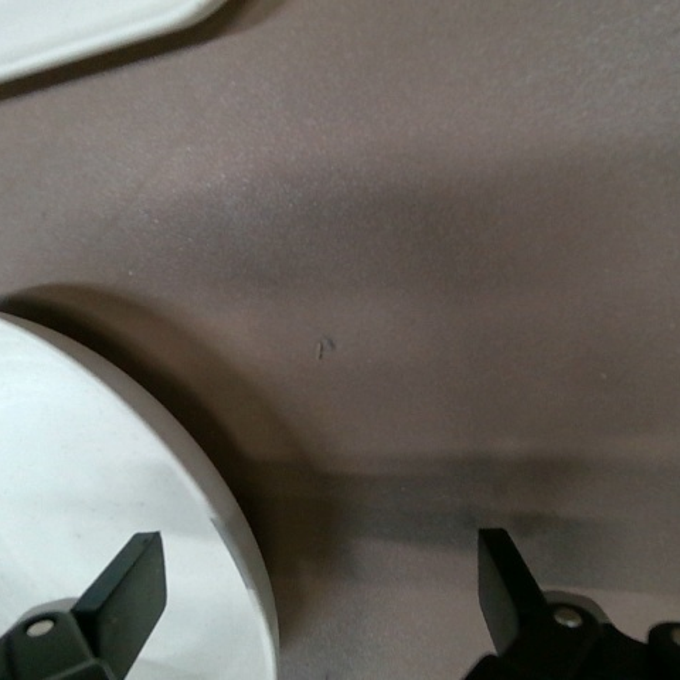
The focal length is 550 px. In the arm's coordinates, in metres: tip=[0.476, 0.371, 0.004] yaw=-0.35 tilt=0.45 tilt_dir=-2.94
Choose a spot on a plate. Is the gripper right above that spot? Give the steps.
Plate: pixel (40, 456)
Where the gripper would land: (332, 525)
Offset right in the picture: about -0.120 m
Offset up in the picture: about 0.002 m
Picture right, in the arm's axes = (cos(yaw), sin(yaw)) = (cos(-0.35), sin(-0.35)) = (0.939, -0.343)
Picture up, in the arm's axes = (-sin(yaw), cos(yaw)) = (0.343, 0.939)
Move = offset right * picture right + offset up * picture up = -0.120 * (0.939, -0.343) + 0.002 * (0.343, 0.939) = (-0.112, 0.043) m
Target = tip + move = (0.476, 0.371) + (-0.112, 0.043) = (0.364, 0.414) m
Length of the move = sqrt((-0.112)^2 + 0.043^2) = 0.120 m
Lined up (within 0.02 m)? 0.120 >= 0.02, so no
